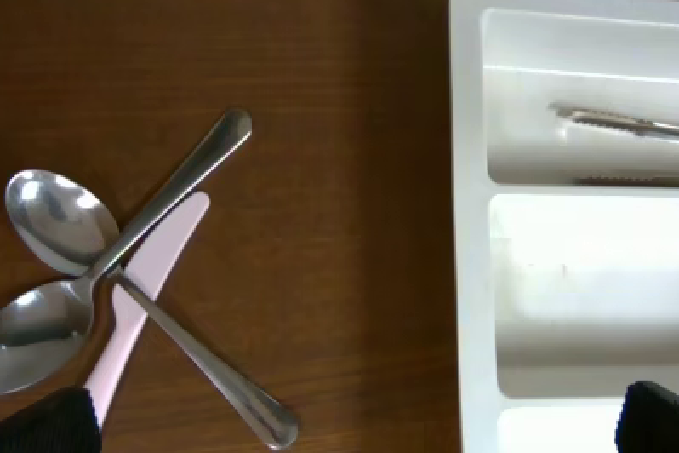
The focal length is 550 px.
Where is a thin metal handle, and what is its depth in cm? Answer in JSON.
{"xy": [271, 421], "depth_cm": 28.3}
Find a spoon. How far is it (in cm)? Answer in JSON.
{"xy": [29, 339], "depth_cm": 26.5}
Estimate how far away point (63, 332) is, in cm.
27.2
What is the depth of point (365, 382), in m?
0.29
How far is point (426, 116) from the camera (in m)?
0.33
